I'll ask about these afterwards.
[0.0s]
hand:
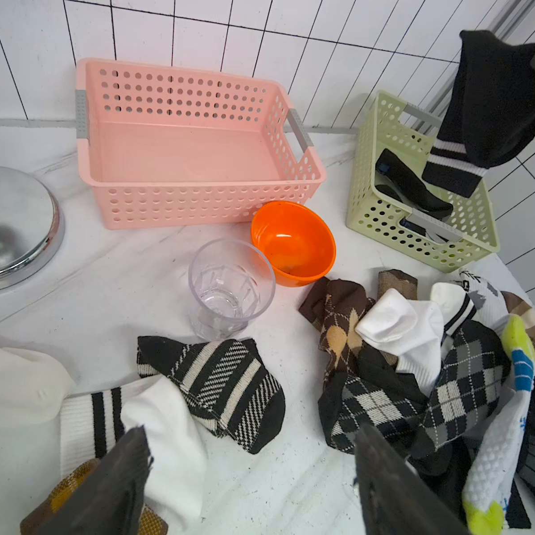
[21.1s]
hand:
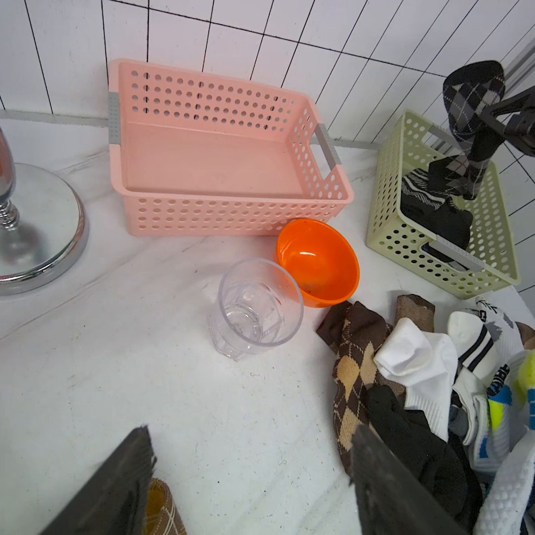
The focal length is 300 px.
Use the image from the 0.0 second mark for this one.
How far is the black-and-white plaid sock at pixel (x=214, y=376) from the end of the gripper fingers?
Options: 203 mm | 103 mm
203 mm
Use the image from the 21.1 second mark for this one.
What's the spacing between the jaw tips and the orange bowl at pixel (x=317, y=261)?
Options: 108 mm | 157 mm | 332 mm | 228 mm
332 mm
